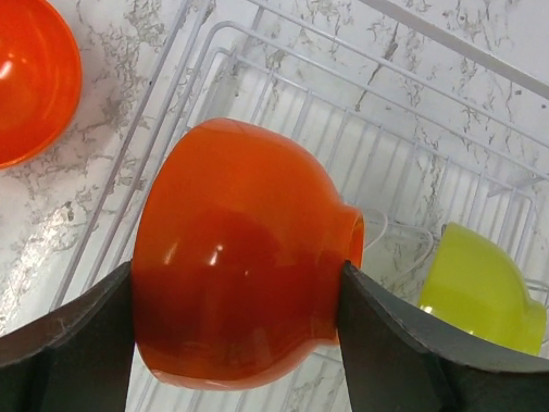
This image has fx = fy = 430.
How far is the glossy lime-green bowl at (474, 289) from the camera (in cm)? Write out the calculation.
Real size ≈ 6.6 cm
Opposite edges: (431, 265), (545, 312)
Size in pixels = sqrt((545 - 431)^2 + (312 - 265)^2) = 123 px
Distance = focal length * real size / size in pixels = 430 * 6.6 / 123 = 23.1 cm
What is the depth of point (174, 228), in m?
0.12
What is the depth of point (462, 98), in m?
0.35
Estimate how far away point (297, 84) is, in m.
0.32
